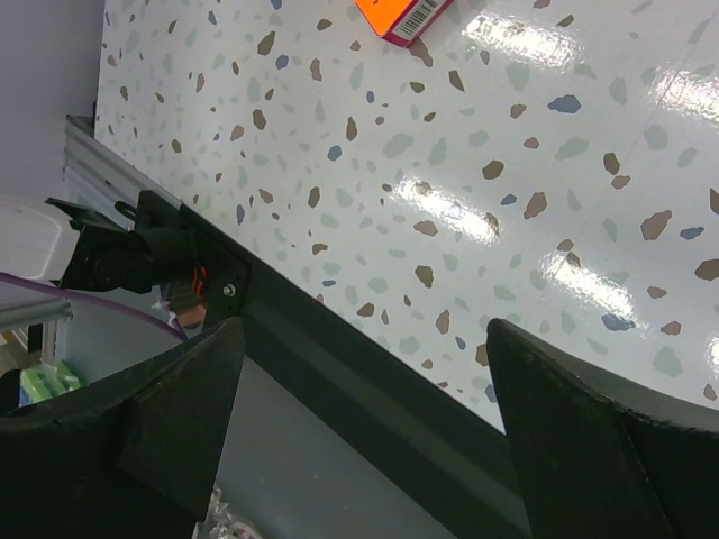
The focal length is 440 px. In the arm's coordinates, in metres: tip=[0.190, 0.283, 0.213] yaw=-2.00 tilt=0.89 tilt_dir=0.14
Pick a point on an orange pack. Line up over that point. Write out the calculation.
Orange pack: at (398, 21)
Spot straight below the gripper: (523, 262)
Offset right in the image ≈ -0.077 m
Offset up in the image ≈ 0.162 m
Image right, in the arm's axes = (cos(yaw), sin(yaw)) = (cos(-2.00), sin(-2.00)) = (-0.416, -0.909)
Image up, in the arm's axes = (-sin(yaw), cos(yaw)) = (0.909, -0.416)
Move = offset right × image right + offset up × image up = -0.077 × (-0.416, -0.909) + 0.162 × (0.909, -0.416) = (0.179, 0.003) m
New position = tip + move = (0.190, 0.283) + (0.179, 0.003) = (0.369, 0.286) m
Length of the move = √(0.179² + 0.003²) = 0.179 m
Lined up to begin with (within 0.02 m)? 0.179 ≥ 0.02, so no
